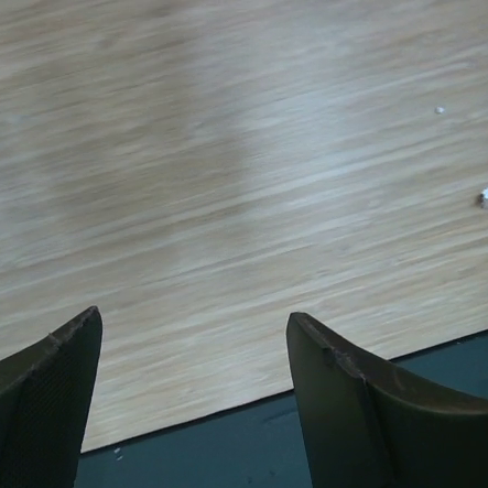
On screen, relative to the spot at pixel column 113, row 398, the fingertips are higher.
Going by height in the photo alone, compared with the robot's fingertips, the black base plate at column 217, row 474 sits lower.
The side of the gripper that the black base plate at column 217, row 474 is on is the right.
